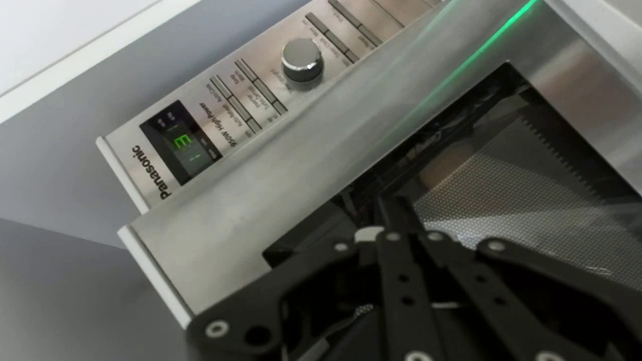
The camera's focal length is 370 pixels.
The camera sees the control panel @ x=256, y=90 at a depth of 10 inches.
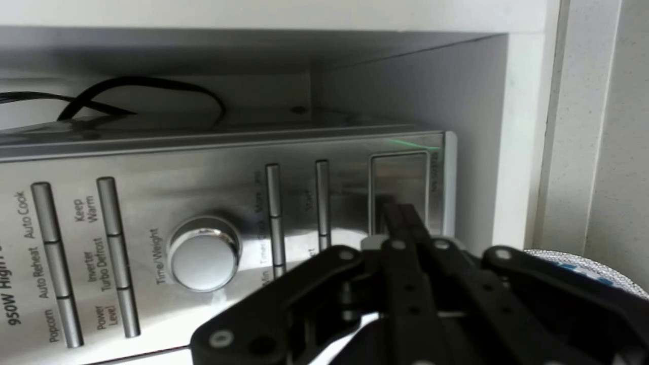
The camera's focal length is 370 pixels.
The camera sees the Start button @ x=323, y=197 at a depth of 6 inches.
